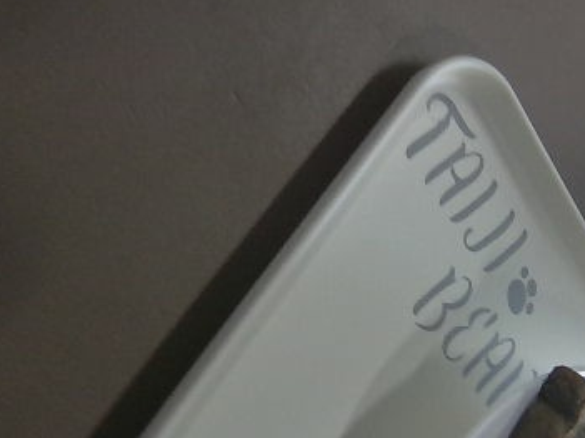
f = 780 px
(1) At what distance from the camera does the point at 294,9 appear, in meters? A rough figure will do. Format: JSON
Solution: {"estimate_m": 0.22}
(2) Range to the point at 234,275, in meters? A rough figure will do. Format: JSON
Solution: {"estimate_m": 0.22}
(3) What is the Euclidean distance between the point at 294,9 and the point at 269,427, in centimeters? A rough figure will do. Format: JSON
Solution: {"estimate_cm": 12}
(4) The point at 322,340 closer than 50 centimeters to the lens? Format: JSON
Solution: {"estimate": true}
